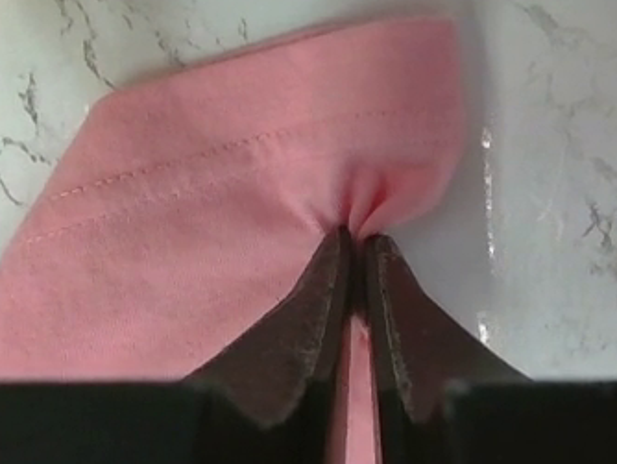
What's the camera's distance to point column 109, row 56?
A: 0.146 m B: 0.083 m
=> A
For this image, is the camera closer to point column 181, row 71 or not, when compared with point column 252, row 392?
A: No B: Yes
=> A
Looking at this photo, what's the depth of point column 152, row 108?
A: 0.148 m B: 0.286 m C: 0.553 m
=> A
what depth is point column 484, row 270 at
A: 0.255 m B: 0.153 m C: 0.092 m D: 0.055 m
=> B
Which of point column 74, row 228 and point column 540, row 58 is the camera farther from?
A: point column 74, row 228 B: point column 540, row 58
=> A
